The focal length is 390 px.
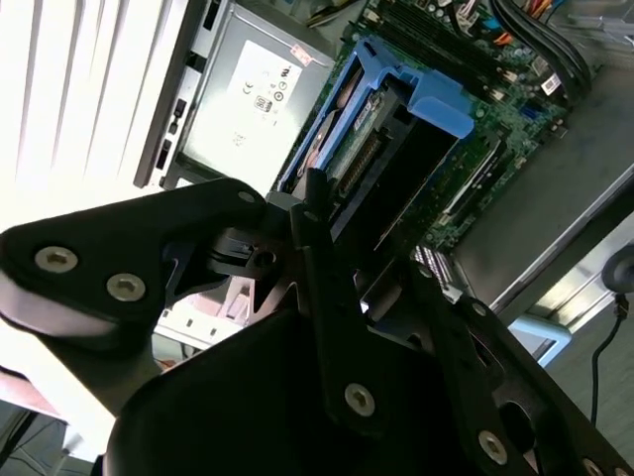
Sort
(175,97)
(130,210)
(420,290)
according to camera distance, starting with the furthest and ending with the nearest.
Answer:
(175,97)
(420,290)
(130,210)

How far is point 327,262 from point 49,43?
48.7 centimetres

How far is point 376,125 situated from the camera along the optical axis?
0.412ft

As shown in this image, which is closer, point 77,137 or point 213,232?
point 213,232

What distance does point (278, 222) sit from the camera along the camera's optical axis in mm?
118

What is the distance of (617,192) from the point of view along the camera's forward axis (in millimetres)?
301

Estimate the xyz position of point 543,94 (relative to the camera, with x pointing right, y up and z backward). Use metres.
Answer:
(0.236, 0.146, -0.404)

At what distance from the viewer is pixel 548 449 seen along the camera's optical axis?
0.09m

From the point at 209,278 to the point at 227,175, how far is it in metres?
0.23

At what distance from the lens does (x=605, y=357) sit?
1.83 m

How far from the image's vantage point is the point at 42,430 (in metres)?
2.14

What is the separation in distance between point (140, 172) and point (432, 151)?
25.4 cm

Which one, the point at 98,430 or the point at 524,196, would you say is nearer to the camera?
the point at 98,430

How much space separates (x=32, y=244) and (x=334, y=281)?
2.32 inches

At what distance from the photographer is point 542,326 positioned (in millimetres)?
566

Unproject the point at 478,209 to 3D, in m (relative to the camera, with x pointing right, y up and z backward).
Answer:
(0.200, 0.032, -0.480)

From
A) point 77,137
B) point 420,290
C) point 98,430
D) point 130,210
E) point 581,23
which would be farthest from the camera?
point 77,137

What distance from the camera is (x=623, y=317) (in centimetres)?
51.8

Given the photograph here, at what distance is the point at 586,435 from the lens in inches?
3.38

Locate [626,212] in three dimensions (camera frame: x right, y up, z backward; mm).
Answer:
(245, 18, -305)

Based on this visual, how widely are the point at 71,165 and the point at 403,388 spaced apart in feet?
1.78

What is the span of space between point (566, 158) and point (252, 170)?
0.31 m
